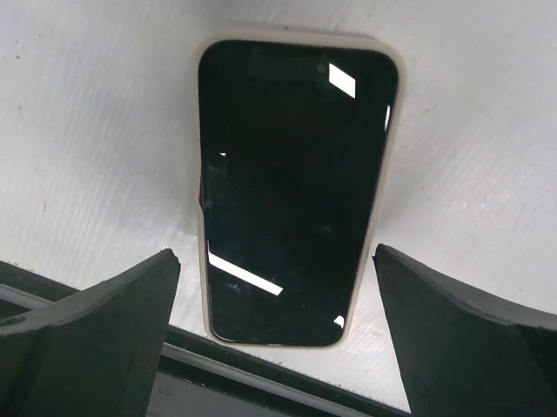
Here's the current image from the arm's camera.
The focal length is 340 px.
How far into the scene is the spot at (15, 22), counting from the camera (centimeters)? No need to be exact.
roughly 11 centimeters
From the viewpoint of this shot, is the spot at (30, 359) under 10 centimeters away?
yes
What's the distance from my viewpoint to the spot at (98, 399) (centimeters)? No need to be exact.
roughly 8 centimeters
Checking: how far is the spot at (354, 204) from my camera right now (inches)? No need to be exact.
roughly 6 inches
